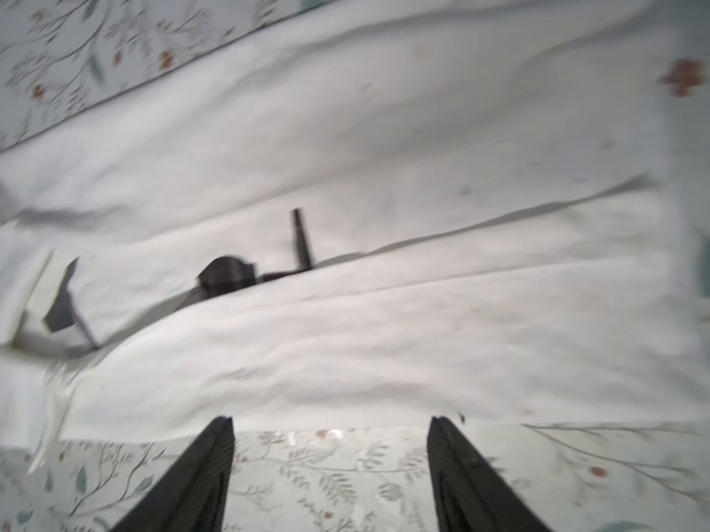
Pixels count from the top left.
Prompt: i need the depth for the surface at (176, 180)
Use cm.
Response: 23 cm, roughly.

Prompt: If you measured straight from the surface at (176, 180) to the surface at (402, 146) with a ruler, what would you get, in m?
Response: About 0.17 m.

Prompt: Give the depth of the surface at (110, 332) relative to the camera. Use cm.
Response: About 26 cm.

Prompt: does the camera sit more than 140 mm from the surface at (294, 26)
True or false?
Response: True.

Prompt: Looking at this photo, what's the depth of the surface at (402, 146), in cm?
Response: About 19 cm from the camera.

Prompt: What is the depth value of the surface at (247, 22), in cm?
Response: It's about 21 cm away.

